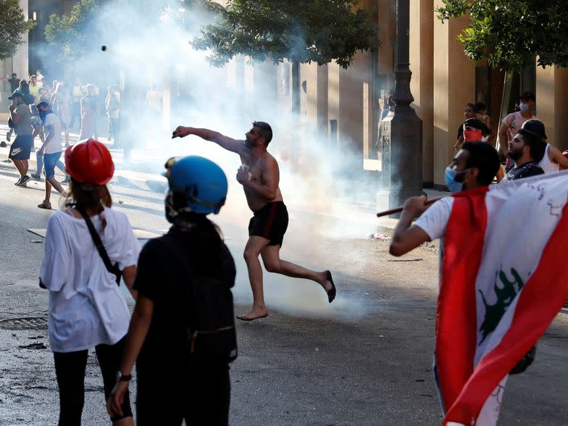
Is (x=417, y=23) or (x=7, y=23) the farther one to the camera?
(x=7, y=23)

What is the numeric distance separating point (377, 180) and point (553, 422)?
15451 millimetres

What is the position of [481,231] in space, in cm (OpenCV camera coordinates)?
(81, 8, 429)

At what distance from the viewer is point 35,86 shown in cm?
3241

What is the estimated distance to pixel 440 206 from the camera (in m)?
4.25

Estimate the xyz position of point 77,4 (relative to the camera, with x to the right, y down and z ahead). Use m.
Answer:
(-9.13, -9.19, 46.13)

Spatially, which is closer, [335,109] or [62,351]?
[62,351]

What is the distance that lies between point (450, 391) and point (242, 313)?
4748 mm

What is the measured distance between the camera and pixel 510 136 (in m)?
15.2

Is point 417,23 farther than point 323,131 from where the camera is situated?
No

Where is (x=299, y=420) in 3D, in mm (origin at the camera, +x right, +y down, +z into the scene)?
(86, 1142, 5754)

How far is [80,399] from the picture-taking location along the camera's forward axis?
14.6 feet

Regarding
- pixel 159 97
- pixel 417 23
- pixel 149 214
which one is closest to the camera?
pixel 149 214

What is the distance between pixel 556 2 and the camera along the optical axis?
480 inches

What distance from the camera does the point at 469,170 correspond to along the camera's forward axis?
4355 mm

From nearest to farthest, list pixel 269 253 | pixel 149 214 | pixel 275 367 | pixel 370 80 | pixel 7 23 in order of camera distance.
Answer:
pixel 275 367 < pixel 269 253 < pixel 149 214 < pixel 370 80 < pixel 7 23

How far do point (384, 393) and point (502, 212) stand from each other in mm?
2293

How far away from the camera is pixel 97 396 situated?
6.18 meters

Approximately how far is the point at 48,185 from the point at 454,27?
8.07 m

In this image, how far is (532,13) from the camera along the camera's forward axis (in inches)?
494

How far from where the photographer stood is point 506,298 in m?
4.28

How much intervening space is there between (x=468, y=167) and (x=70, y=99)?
125 feet

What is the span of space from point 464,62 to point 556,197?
50.2 feet
